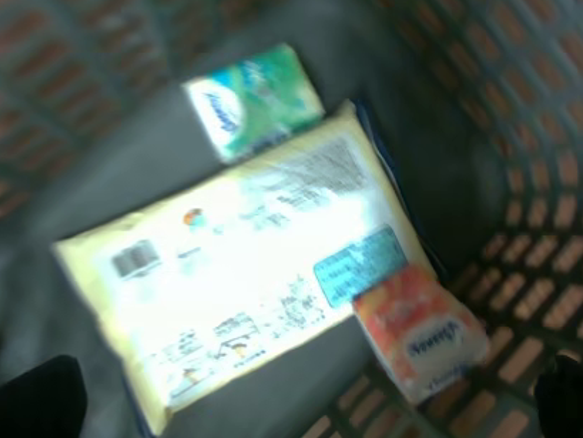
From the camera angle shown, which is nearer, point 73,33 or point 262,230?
point 73,33

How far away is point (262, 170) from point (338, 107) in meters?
0.077

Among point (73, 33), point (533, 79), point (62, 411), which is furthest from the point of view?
point (533, 79)

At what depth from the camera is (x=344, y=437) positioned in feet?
0.901

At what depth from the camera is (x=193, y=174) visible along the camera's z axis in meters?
0.314

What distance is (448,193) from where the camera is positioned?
1.117ft

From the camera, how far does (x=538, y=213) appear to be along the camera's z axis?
0.301 meters

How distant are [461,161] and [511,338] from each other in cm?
14.9

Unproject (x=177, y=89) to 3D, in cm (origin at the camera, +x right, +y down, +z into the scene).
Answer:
(-7.5, -8.5, 30.6)

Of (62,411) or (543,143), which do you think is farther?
(543,143)

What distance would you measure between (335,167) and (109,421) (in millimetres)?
221

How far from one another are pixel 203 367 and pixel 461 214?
21.1cm

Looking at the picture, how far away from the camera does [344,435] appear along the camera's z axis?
27.6 cm

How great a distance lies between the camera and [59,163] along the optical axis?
27.5 cm

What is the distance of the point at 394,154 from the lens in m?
0.336

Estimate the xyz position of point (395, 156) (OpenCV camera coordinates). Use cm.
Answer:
(7.6, -4.6, 33.6)

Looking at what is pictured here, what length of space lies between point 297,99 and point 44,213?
177 mm

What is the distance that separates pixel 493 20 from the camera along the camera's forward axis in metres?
0.266

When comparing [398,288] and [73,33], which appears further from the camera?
[398,288]

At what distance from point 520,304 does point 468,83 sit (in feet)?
0.504

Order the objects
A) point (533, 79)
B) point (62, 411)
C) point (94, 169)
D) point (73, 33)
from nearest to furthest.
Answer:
point (62, 411) < point (73, 33) < point (533, 79) < point (94, 169)

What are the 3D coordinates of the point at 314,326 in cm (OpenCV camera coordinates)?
(1.5, 6.9, 29.8)

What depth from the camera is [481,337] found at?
0.792 feet
